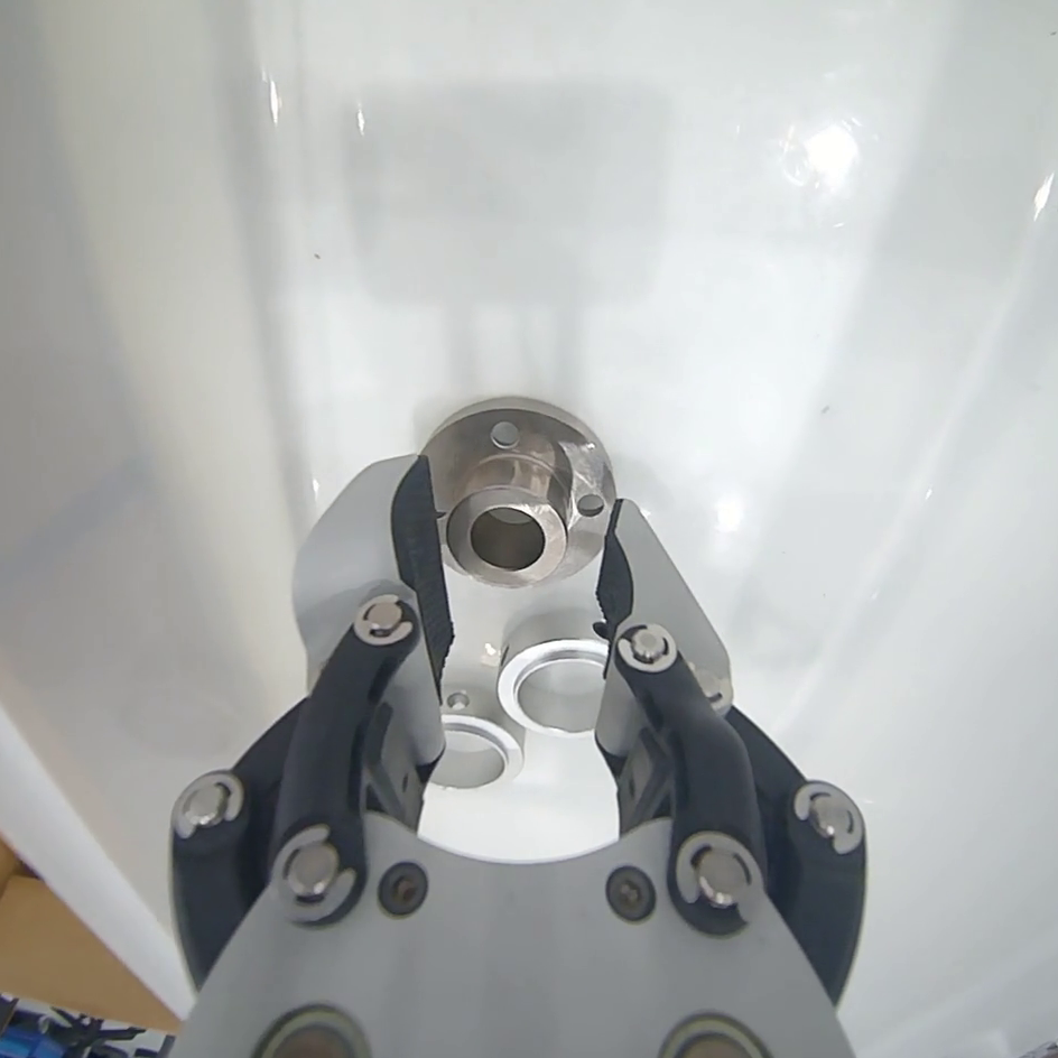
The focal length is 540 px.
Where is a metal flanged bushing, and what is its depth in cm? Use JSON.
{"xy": [526, 490], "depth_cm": 12.2}
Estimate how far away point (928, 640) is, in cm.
17.5
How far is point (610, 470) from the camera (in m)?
0.140
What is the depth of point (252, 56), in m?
0.103
